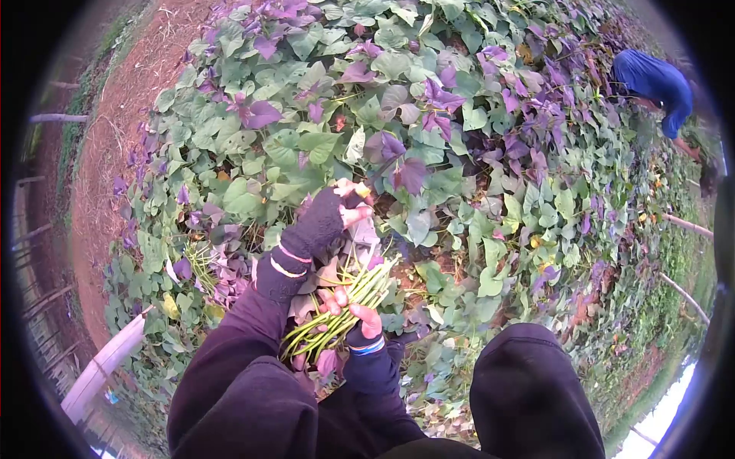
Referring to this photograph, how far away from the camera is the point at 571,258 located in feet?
2.60

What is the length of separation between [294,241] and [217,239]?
1.949 feet

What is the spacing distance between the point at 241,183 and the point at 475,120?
2.539ft

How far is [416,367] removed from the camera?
101.5cm

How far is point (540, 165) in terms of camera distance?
75.0 centimetres

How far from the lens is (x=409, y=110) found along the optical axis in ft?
1.71

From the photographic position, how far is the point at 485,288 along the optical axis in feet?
2.50

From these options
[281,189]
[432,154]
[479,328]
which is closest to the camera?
[281,189]

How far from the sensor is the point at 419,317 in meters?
0.88

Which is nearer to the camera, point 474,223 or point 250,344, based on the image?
point 250,344

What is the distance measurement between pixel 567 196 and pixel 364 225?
2.950 feet

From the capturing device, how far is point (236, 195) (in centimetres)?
55.6

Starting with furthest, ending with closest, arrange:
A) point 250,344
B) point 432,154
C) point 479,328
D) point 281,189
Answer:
1. point 479,328
2. point 432,154
3. point 281,189
4. point 250,344

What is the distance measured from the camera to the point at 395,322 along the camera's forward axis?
0.92 meters

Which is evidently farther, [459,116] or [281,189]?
[459,116]

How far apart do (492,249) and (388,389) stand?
64.9cm

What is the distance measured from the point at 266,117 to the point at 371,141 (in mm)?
276

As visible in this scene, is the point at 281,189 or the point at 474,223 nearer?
the point at 281,189

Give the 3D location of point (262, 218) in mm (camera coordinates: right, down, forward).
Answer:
(-391, -57, 765)

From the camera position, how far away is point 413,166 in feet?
1.88

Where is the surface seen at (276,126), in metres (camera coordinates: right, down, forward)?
(-0.276, -0.307, 0.578)

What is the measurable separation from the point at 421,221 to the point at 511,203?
15.20 inches

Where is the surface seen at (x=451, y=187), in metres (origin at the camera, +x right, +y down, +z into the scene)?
(0.255, -0.154, 0.730)
